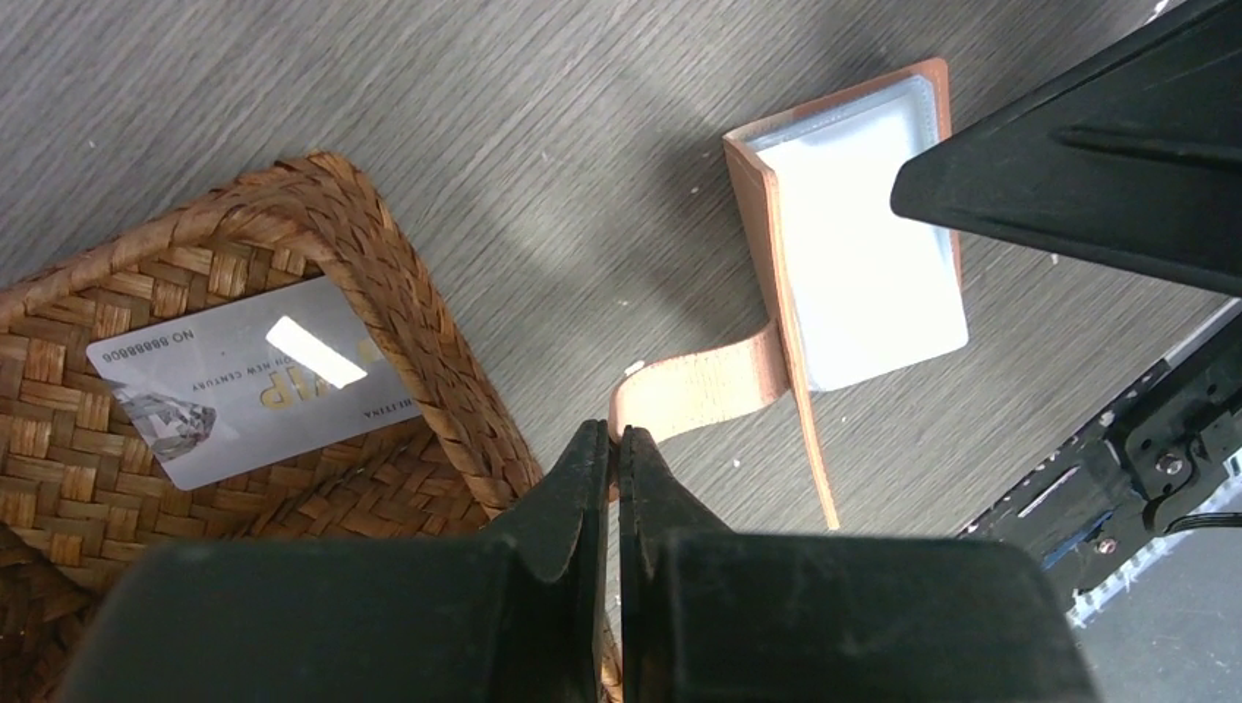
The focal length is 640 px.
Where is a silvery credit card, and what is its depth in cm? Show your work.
Pixel: (257, 380)
Edge pixels: (227, 304), (277, 461)
Size in pixels = √((277 - 227)² + (461 - 304)²) = 165 px
Actual size ≈ 5.3 cm
Depth = focal length × actual size / size in pixels = 640 × 5.3 / 165 = 20.6 cm
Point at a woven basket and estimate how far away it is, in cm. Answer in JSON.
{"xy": [295, 226], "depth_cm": 11.3}
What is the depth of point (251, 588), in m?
0.032
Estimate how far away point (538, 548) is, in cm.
7.6
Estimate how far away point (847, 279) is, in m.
0.212
